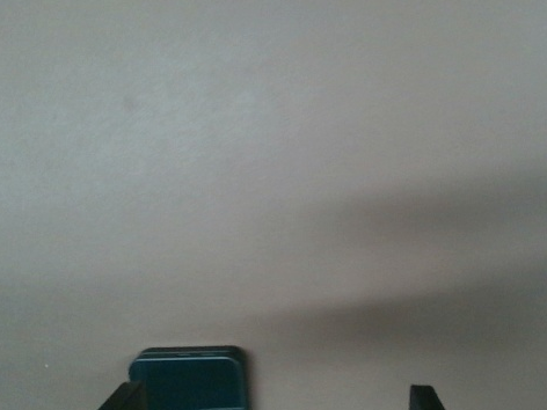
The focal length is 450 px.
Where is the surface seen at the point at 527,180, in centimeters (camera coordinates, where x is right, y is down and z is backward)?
(14.8, -1.5, -25.0)

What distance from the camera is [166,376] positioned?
0.914 feet

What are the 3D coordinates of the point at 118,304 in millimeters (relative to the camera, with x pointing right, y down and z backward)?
(-98, 64, -291)

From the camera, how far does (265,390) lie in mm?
286

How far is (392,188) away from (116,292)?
0.604 feet

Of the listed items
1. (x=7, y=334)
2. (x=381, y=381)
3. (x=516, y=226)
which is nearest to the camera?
(x=516, y=226)

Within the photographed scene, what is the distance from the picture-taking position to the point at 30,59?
28.1 centimetres

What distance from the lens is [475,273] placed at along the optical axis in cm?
25.9

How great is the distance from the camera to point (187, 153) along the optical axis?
0.275 meters

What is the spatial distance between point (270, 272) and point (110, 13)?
0.177m

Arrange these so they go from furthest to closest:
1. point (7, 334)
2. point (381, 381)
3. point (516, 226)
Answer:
point (7, 334)
point (381, 381)
point (516, 226)

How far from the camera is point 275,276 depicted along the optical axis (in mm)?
276

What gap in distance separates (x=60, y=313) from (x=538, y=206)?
304 mm

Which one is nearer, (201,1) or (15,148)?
(201,1)

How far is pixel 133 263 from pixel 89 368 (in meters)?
0.080

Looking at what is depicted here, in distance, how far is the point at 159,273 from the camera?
0.286m

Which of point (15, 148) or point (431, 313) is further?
point (15, 148)

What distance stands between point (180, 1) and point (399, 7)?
0.124 m

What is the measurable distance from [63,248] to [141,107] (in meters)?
0.103

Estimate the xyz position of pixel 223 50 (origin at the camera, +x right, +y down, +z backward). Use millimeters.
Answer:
(-28, -88, -266)

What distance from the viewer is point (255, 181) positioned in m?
0.271

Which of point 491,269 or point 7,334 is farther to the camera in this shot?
point 7,334

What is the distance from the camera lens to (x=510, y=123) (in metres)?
0.248
